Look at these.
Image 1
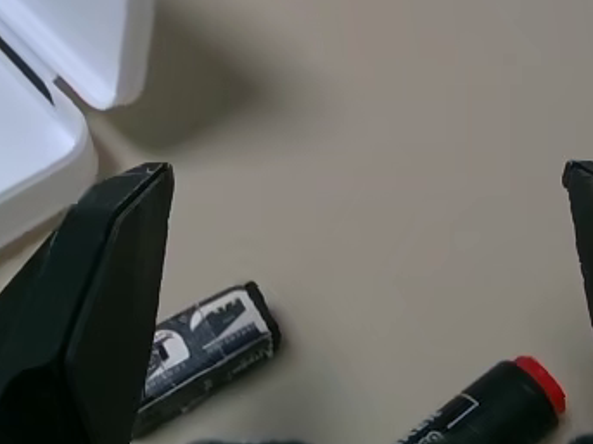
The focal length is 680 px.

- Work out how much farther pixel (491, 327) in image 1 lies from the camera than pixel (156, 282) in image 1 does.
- Approximately 2.6in.
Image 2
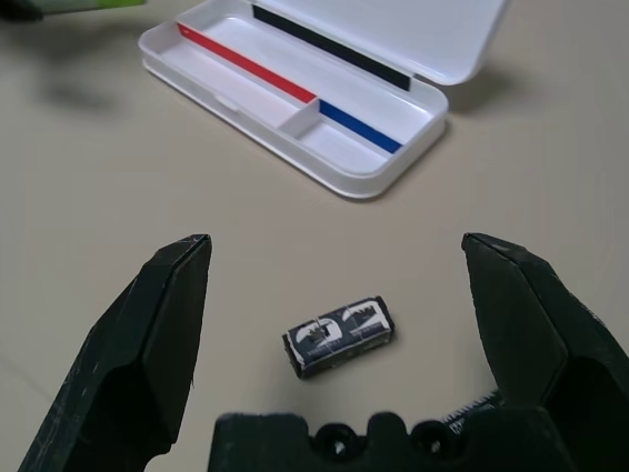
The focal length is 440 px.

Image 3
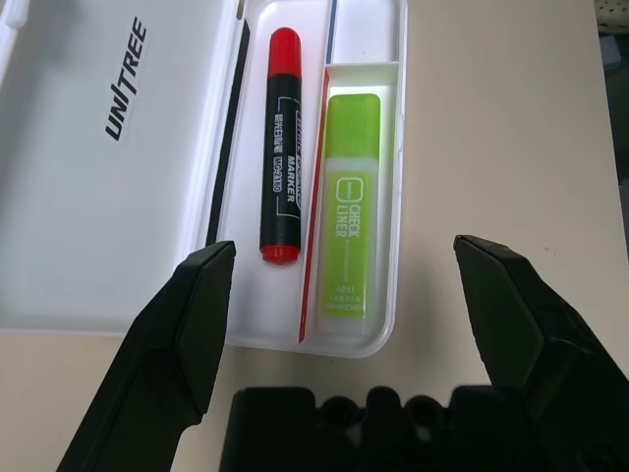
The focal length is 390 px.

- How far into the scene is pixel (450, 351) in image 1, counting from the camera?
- Estimated at 6.9in.
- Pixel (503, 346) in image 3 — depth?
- 3.6in or so.
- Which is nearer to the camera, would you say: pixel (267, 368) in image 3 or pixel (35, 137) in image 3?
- Pixel (35, 137) in image 3.
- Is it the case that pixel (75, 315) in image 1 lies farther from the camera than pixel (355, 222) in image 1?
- no
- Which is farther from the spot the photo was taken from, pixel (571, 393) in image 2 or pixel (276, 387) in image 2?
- Pixel (276, 387) in image 2 is the more distant one.
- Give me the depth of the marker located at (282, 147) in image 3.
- About 7.0in.
